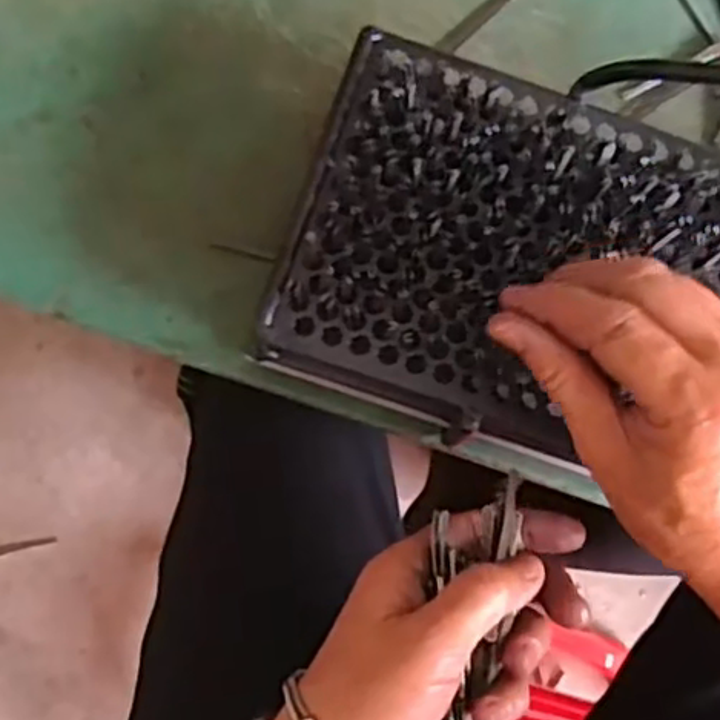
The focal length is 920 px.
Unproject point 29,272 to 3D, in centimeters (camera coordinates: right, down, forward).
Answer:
(-14.9, -3.9, 43.4)

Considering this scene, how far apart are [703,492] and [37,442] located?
0.87m

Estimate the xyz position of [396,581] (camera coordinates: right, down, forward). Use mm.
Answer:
(14, 79, 321)

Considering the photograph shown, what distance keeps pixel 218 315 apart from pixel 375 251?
100 mm

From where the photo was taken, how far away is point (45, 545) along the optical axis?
39.40 inches

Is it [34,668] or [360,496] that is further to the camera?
[34,668]

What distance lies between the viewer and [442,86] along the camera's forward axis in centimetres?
38.8

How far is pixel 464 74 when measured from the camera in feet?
1.28

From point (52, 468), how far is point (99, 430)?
66 mm

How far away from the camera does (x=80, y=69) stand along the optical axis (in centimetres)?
46.2

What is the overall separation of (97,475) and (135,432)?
6.3 centimetres

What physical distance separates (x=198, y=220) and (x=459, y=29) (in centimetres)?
16.3

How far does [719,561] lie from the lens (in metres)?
0.30

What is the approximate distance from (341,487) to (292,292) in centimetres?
17.8

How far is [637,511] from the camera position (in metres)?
0.30

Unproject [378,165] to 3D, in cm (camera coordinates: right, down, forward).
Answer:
(0.8, -7.7, 37.3)

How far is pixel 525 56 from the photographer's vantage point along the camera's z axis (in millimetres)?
471

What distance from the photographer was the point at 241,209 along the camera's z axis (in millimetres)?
449

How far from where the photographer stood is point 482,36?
0.47 m
